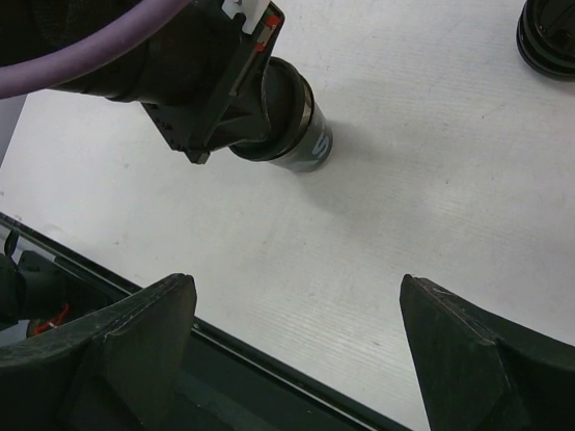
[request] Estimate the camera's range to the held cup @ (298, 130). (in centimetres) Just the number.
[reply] 33.4
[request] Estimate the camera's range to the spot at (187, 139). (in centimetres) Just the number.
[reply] 23.3
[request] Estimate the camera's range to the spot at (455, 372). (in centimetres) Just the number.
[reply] 9.3
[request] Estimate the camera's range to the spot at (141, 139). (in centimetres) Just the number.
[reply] 56.0
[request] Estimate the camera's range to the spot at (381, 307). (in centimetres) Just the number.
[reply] 38.4
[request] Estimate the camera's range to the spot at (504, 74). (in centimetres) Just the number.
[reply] 36.9
